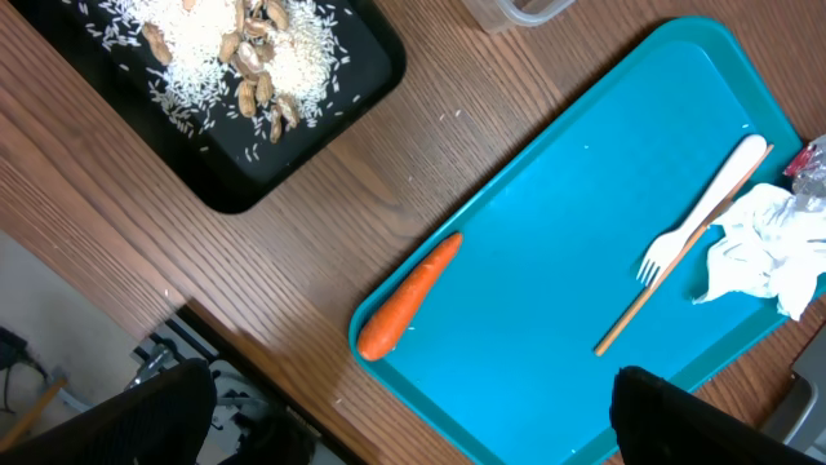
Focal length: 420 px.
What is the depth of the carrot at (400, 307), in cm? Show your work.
Actual size ≈ 13.4 cm
Edges: (364, 356), (457, 232)
Size in pixels = √((457 − 364)² + (356 − 232)²) = 155 px
Distance from the camera = focal length × actual size ÷ size in pixels = 420 × 13.4 ÷ 155 = 36.3 cm
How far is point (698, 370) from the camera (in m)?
0.416
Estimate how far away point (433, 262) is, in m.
0.356
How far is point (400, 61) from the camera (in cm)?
32.5
